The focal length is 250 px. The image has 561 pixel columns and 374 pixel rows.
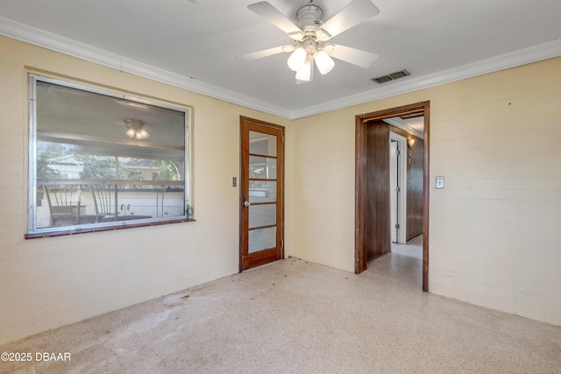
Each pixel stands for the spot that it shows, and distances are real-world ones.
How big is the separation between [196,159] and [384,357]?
8.82ft

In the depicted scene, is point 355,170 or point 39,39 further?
point 355,170

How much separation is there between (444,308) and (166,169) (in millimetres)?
3319

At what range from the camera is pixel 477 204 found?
2596 millimetres

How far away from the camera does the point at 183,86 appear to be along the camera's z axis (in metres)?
2.94

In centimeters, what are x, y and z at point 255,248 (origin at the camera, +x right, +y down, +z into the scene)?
(-37, 92, 374)

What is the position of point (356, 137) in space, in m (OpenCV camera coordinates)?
(1.06, -0.70, 3.49)

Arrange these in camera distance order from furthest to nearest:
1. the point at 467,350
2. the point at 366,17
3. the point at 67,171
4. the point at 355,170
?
1. the point at 355,170
2. the point at 67,171
3. the point at 467,350
4. the point at 366,17

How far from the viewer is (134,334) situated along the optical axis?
6.82ft

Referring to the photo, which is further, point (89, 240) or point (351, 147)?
point (351, 147)

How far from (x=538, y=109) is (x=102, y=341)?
13.9 ft

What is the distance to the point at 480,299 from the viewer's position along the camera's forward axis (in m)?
2.57

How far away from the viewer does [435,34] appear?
2.05 m

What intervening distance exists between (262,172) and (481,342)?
302 centimetres

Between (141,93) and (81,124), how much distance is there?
25.4 inches

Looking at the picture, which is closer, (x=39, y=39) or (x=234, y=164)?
(x=39, y=39)

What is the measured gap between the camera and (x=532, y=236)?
7.59 ft

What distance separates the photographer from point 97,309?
2.34 m

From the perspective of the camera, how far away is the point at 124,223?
2.58 meters

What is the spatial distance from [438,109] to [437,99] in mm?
111

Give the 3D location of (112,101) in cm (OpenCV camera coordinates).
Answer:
(-169, -86, 252)

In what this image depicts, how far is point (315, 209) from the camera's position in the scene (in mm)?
3982

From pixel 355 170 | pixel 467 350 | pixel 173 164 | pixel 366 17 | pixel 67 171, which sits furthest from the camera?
pixel 355 170
